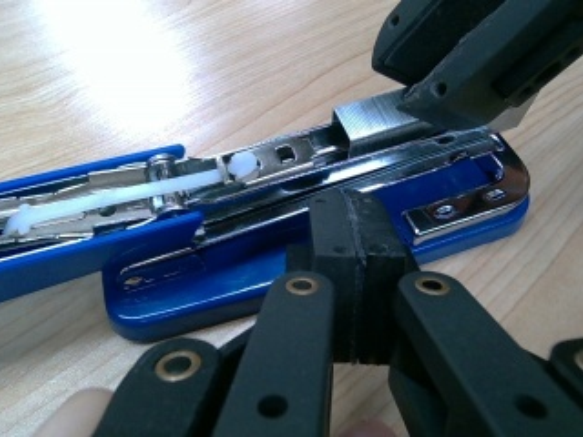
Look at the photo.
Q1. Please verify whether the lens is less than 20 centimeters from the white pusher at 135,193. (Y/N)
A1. Y.

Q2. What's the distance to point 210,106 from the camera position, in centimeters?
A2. I'd say 16.0 centimeters.

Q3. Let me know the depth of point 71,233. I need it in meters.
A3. I'd estimate 0.090 meters.

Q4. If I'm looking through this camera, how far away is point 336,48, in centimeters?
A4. That's 18.4 centimeters.

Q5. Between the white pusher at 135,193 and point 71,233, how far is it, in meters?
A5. Looks like 0.016 meters.

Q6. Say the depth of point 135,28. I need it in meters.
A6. Point 135,28 sits about 0.192 meters away.

